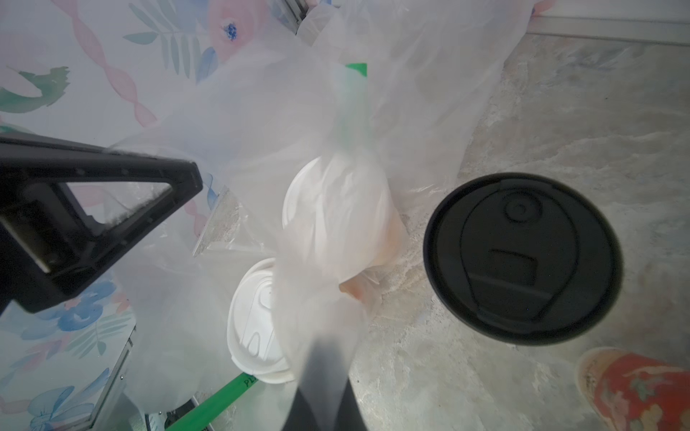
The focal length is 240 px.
### farther from camera: point 590,158 or point 537,303?
Point 590,158

### What's the depth of the black-lidded cup at 523,257 in this frame?
About 12.6 centimetres

### Which is nearer to the camera, would you say: point 483,85 or point 585,188?
Point 585,188

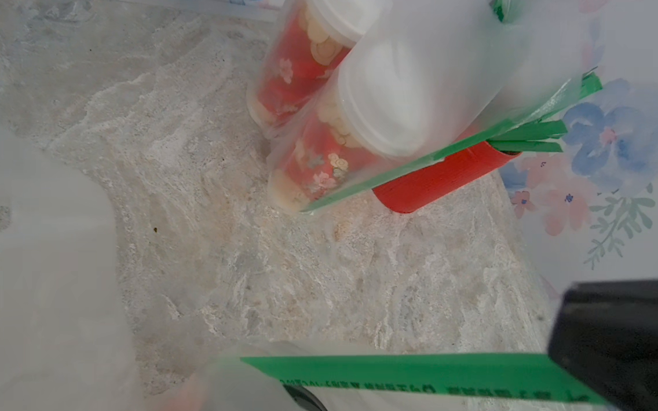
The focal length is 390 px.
### farther from camera: point 153,50 or point 594,3?
Point 594,3

### What's the depth of point 288,288 in this frame?
About 40.4 centimetres

### Which is nearer to the camera, would you say: point 537,251 or point 361,114?
Point 361,114

